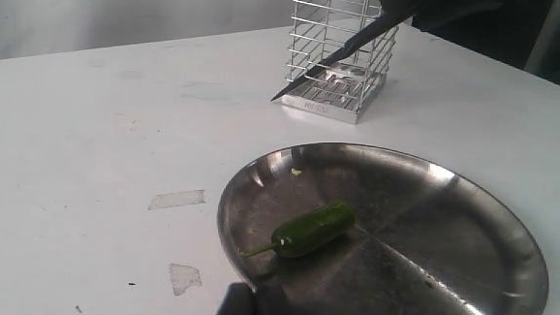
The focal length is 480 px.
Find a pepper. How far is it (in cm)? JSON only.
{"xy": [311, 231], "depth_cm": 35.7}
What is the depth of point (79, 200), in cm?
40.5
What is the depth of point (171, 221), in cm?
39.0
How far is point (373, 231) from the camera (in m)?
0.398
